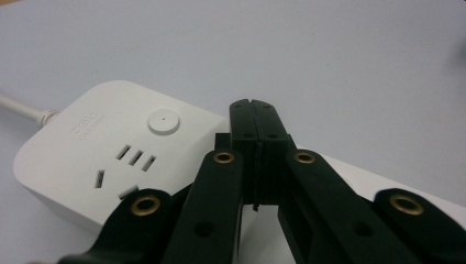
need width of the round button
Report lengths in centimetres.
1.4 centimetres
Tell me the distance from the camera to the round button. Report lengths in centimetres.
11.4 centimetres
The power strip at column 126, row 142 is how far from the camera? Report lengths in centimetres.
10.6 centimetres
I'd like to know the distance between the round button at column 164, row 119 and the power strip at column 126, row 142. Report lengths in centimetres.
2.0 centimetres
